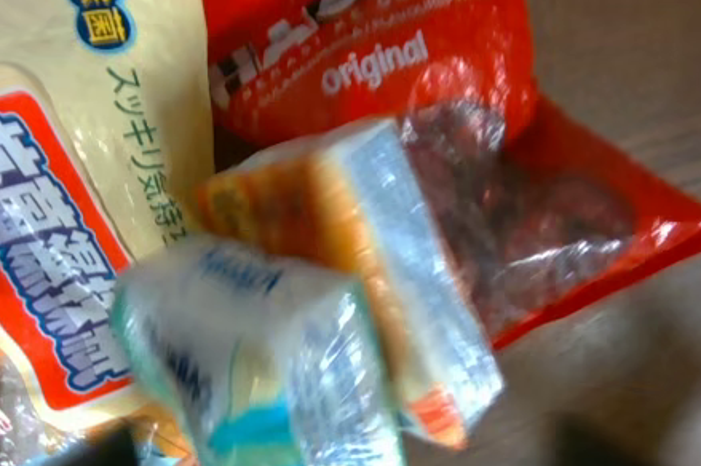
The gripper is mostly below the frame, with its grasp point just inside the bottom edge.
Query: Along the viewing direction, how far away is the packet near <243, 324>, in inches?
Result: 3.5
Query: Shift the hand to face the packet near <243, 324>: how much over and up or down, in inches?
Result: left 0.7; up 0.9
